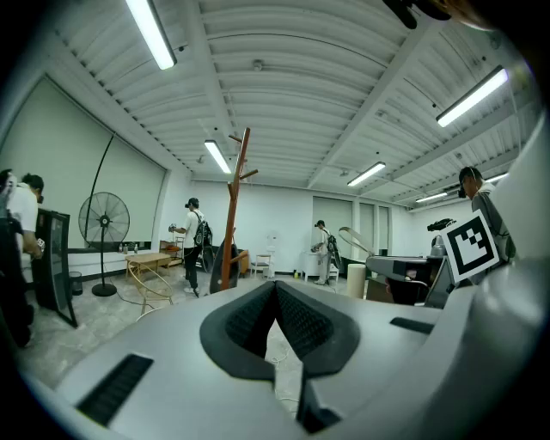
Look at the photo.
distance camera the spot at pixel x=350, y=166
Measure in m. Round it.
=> 3.45 metres
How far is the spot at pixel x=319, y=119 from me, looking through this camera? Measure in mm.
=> 2049 millimetres
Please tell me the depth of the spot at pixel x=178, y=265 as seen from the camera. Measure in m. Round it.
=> 3.85 metres
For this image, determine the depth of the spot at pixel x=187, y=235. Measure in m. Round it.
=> 2.27 metres
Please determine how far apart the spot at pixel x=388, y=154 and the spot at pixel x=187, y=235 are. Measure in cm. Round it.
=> 502 centimetres
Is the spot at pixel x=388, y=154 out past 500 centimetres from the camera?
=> no
